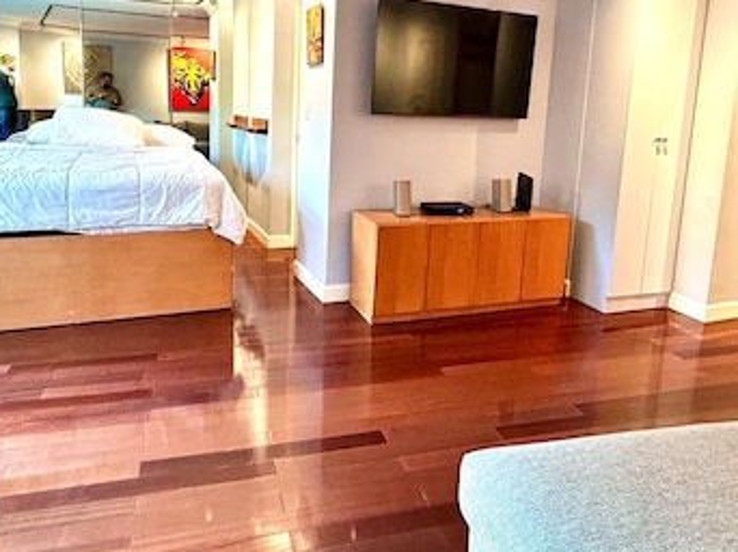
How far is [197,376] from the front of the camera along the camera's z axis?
2742 mm

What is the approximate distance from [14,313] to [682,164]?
4068 mm

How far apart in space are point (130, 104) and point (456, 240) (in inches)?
128

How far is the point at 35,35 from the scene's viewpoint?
442cm

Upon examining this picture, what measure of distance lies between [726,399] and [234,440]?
2223 mm

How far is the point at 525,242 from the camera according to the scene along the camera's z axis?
361cm

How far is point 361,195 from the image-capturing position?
359 cm

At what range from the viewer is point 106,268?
10.5ft

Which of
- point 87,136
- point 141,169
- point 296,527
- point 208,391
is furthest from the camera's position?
point 87,136

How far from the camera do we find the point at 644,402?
272 cm

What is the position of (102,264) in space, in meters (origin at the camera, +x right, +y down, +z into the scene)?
(-1.50, -0.09, 3.18)

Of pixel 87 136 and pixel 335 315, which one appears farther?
pixel 87 136

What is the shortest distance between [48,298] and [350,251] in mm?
1734

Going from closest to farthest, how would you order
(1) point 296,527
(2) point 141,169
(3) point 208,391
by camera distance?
(1) point 296,527, (3) point 208,391, (2) point 141,169

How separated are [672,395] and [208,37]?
4.78 meters

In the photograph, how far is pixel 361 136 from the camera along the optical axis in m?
3.48

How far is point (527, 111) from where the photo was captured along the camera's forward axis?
3837mm

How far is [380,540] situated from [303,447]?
52 centimetres

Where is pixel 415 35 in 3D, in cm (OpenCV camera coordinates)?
(28, -150, 333)

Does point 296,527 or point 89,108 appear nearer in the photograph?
point 296,527

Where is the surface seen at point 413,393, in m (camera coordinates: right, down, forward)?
(0.19, 0.51, 2.69)

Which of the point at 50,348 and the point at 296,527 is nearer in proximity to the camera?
the point at 296,527

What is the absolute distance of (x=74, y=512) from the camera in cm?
189
